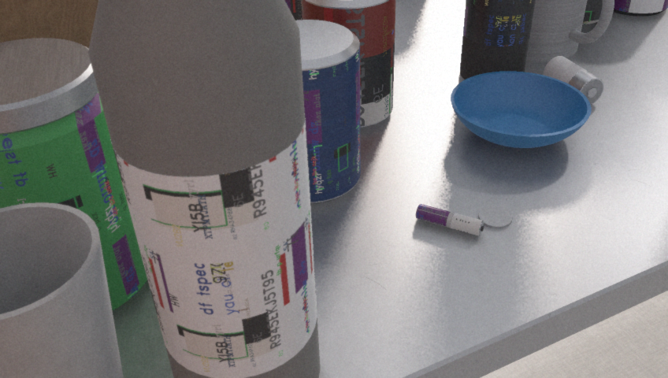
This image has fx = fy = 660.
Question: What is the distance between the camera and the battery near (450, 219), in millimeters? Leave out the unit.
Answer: 433

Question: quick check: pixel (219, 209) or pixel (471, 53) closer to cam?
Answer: pixel (219, 209)

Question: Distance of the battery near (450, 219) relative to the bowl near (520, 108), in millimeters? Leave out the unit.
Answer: 175

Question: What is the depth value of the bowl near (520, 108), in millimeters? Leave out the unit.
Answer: 560

